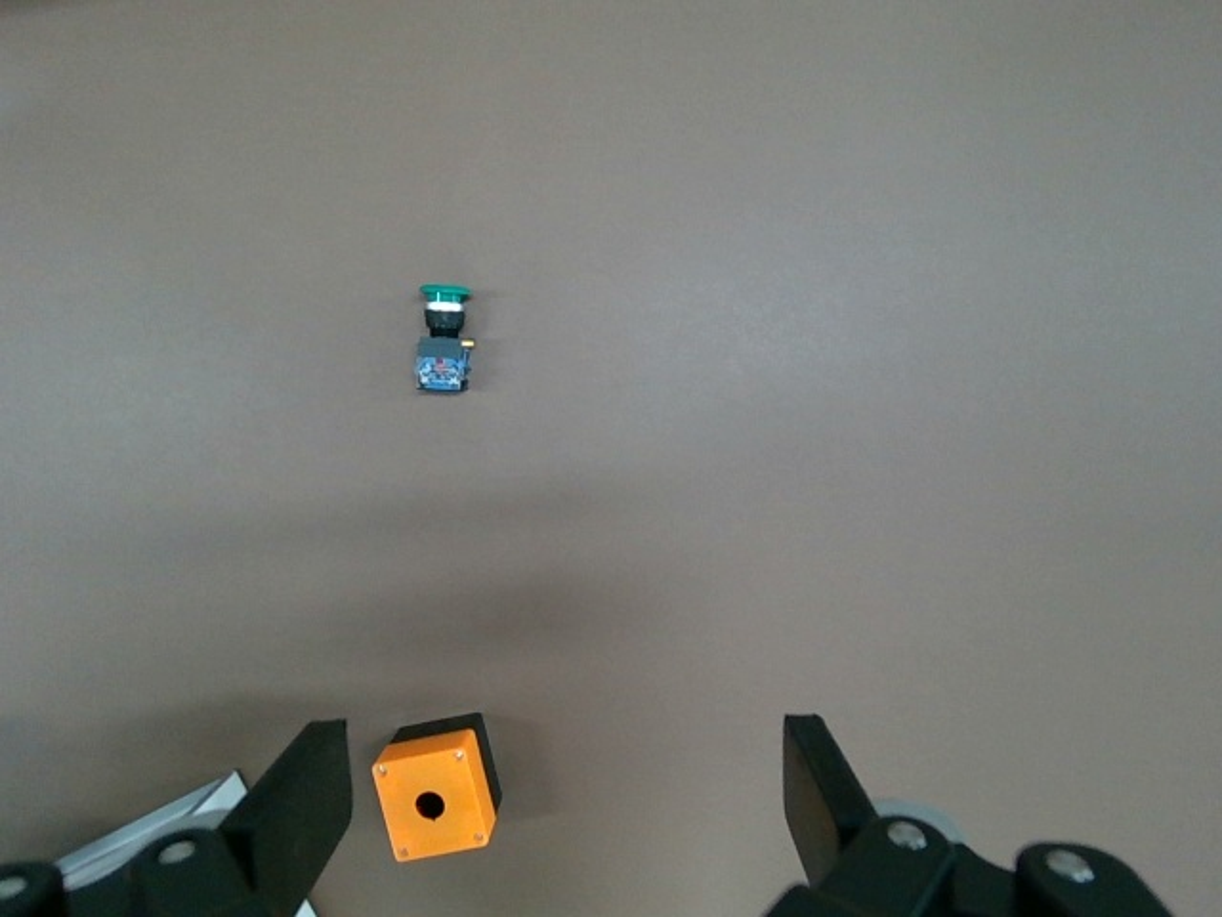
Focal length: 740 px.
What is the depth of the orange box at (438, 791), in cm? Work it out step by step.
Physical size ≈ 9.6 cm
Edge pixels: (423, 725), (452, 851)
Size in pixels = √((452 − 423)² + (851 − 725)²) = 129 px
Distance = focal length × physical size ÷ size in pixels = 740 × 9.6 ÷ 129 = 55.1 cm
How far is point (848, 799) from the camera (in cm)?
11.6
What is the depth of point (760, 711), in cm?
59.8
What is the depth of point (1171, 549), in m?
0.573
